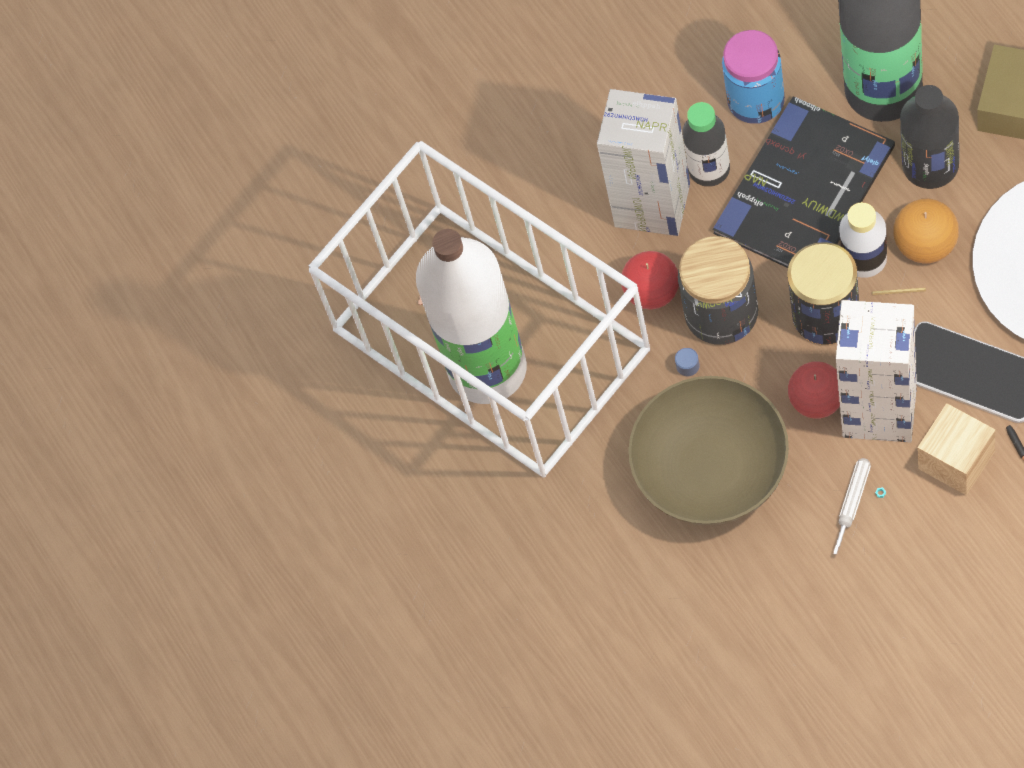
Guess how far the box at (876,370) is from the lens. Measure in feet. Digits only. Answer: 11.2
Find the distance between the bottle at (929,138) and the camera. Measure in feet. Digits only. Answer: 11.8
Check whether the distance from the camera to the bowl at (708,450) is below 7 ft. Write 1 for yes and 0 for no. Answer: 0
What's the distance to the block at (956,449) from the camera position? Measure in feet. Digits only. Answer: 11.5
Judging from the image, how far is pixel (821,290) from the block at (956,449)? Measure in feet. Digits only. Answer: 0.7
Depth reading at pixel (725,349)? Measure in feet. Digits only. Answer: 12.0
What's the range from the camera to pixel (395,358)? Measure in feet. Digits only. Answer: 11.9
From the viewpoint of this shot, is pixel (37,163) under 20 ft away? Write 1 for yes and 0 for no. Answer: 1
